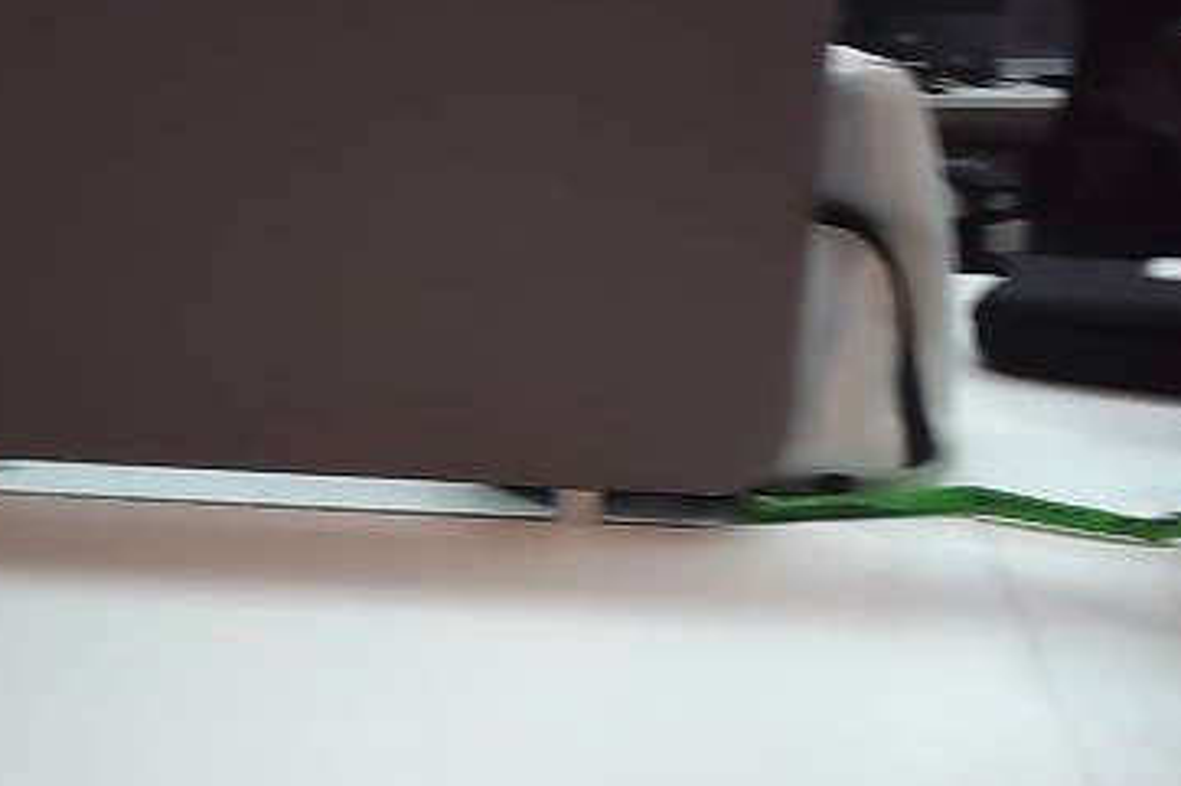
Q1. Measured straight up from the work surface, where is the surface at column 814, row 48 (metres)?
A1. 0.226 m

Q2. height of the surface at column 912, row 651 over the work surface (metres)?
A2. 0.000 m

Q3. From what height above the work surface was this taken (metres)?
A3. 0.253 m

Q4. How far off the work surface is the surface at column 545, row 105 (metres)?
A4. 0.201 m

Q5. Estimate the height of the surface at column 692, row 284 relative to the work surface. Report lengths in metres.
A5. 0.124 m

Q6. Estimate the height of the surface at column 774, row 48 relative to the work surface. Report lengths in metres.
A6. 0.226 m

